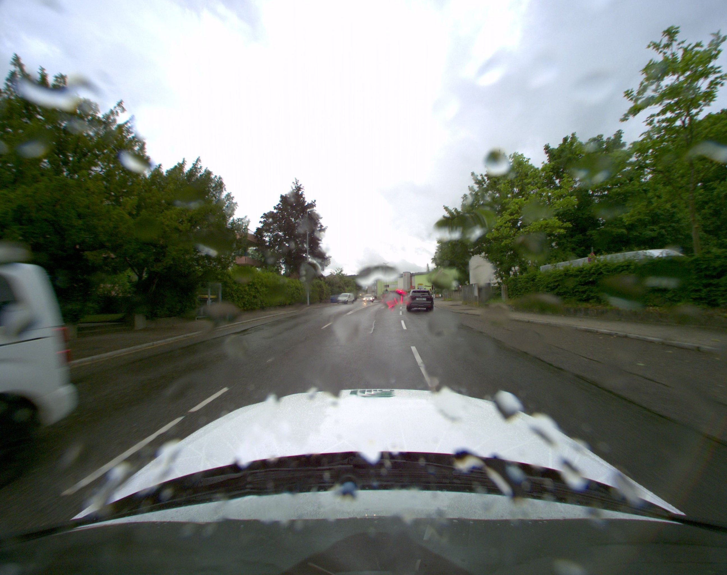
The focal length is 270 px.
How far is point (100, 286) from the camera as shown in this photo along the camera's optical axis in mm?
3215

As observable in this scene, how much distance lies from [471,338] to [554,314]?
684cm

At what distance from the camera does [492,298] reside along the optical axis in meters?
17.9

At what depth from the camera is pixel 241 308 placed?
19.3 metres

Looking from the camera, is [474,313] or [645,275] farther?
[474,313]

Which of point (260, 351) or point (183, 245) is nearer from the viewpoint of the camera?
point (260, 351)

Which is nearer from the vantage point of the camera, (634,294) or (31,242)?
(31,242)

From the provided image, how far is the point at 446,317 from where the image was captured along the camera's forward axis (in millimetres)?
14200

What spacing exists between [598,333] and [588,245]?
14149mm

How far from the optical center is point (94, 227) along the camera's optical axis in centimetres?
757

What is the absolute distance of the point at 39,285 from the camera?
2546 millimetres

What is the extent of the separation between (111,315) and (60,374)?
67 centimetres

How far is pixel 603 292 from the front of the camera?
10757mm

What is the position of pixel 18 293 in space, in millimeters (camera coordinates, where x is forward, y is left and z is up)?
(2400, 3087, -63)

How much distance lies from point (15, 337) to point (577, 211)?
23.2m

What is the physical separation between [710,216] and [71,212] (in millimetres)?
35864

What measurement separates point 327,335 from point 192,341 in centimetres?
446

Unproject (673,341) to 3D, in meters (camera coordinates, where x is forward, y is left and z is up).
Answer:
(6.42, -7.21, -1.29)

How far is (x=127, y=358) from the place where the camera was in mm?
3140

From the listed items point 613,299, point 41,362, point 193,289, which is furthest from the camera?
point 193,289

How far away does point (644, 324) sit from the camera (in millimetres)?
8526

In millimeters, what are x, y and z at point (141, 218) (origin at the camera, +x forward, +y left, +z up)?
(9466, 7909, 2315)

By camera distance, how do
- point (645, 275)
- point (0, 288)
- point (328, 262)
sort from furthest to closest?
point (328, 262) > point (645, 275) > point (0, 288)
